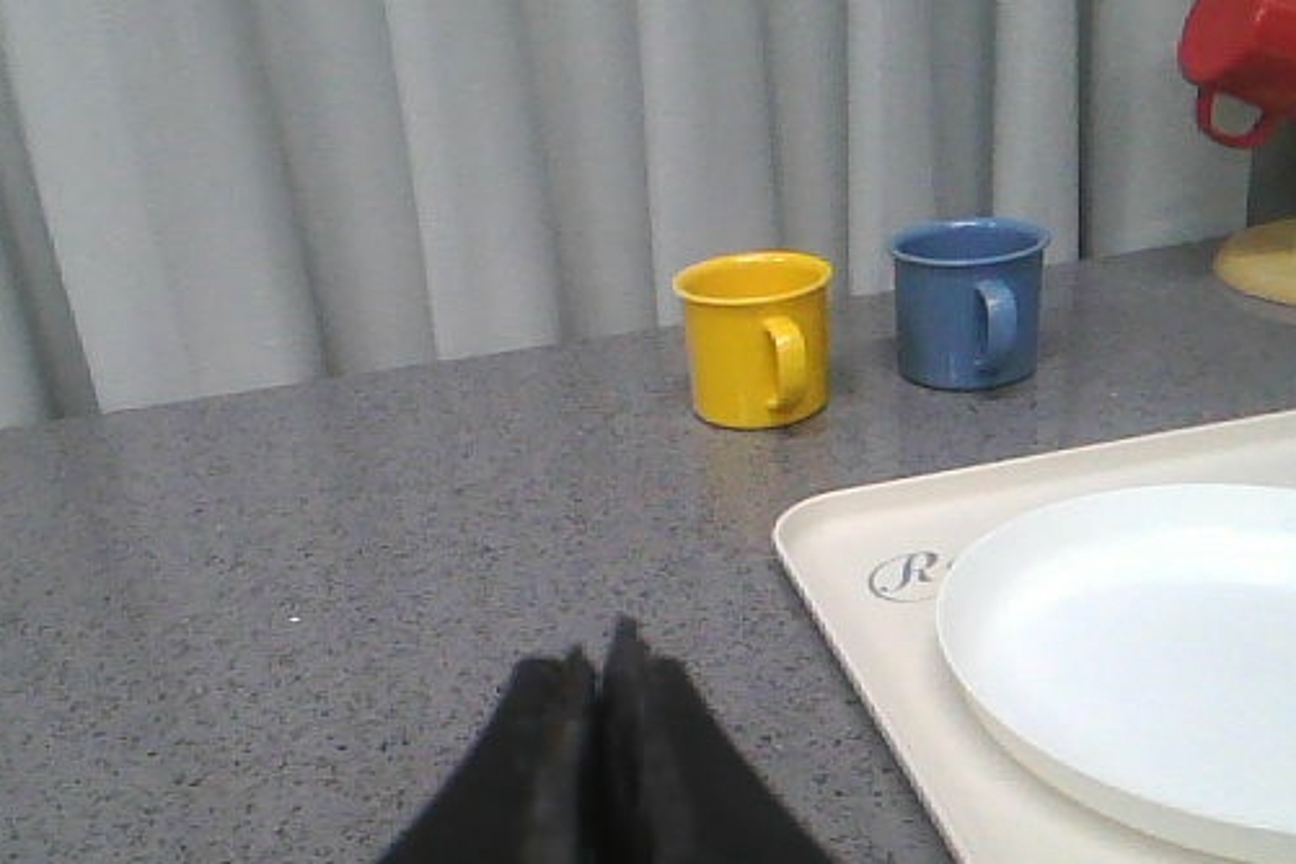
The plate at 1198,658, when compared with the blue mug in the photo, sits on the right.
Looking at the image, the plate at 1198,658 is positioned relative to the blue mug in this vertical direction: down.
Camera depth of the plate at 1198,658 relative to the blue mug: closer.
